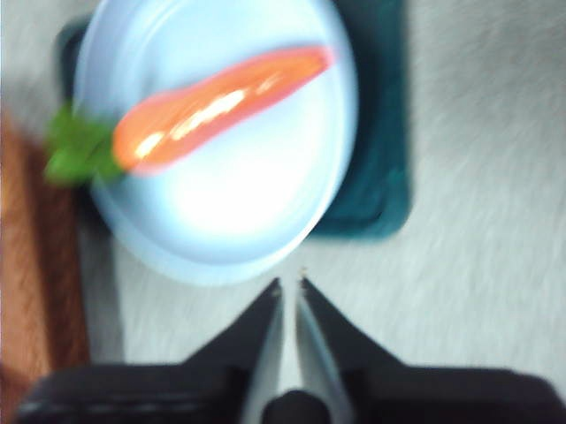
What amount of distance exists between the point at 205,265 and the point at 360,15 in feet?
0.56

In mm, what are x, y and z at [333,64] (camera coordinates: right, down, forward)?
(22, -75, 204)

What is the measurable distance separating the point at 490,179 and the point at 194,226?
18.3 centimetres

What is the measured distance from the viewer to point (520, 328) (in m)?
0.21

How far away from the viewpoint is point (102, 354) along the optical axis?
35.5 cm

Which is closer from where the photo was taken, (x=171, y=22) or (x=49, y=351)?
(x=171, y=22)

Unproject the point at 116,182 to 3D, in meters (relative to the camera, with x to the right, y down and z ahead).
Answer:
(-0.119, -0.020, 0.275)

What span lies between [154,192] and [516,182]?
22.3 centimetres

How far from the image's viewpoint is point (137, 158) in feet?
0.81

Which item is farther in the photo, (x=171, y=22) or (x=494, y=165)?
(x=171, y=22)

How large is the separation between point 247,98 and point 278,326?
14.3cm

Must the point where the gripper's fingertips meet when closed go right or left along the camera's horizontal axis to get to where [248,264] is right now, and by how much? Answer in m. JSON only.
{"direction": "left", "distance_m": 0.026}

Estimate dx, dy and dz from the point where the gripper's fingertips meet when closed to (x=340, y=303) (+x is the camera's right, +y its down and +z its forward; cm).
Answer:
(3.1, 2.9, 12.9)

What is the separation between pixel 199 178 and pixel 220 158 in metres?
0.02

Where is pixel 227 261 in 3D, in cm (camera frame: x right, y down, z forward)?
(-3.9, 3.1, 24.9)

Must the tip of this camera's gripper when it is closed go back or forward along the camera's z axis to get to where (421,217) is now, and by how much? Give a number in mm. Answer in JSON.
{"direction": "forward", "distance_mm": 97}

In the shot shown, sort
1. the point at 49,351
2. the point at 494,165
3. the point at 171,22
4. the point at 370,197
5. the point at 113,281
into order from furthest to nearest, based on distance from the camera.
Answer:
the point at 113,281 > the point at 49,351 > the point at 171,22 > the point at 370,197 > the point at 494,165

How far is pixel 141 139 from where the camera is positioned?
23.9 cm

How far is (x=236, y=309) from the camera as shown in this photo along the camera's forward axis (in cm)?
28.8

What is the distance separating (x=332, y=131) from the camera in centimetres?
22.3

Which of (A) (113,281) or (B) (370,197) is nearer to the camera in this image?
(B) (370,197)

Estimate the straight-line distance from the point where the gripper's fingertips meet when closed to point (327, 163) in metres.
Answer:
0.12

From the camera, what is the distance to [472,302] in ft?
0.71

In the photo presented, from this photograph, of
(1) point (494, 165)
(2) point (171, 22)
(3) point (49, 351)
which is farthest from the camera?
(3) point (49, 351)

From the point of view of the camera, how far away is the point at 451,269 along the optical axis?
0.715ft

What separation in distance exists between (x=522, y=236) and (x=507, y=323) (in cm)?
4.8

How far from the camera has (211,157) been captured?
10.42 inches
